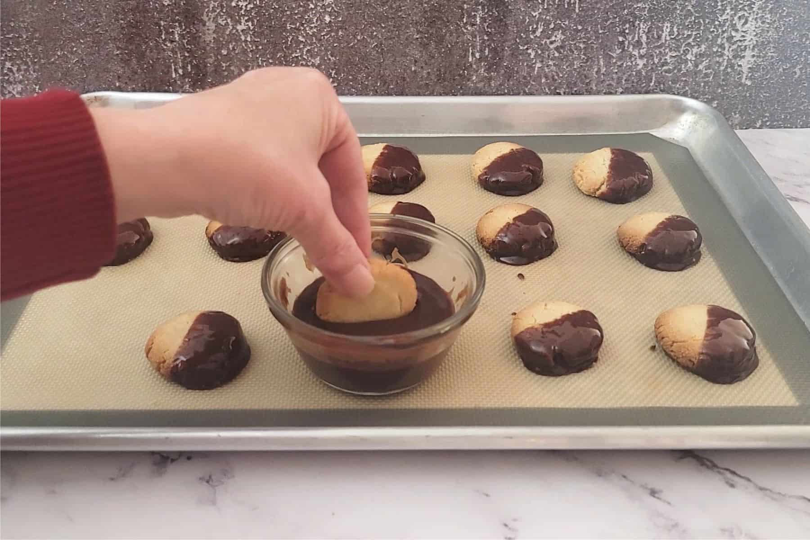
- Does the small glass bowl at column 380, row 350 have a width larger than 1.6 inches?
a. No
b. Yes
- b
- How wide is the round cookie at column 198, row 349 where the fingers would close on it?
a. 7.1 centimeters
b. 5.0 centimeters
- b
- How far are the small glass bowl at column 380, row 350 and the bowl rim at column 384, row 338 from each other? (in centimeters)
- 0.7 centimeters
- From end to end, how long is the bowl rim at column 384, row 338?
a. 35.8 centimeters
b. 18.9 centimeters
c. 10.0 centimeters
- c
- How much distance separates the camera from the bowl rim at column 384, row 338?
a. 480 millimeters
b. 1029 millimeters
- a
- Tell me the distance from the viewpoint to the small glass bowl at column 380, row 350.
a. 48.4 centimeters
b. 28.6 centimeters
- a
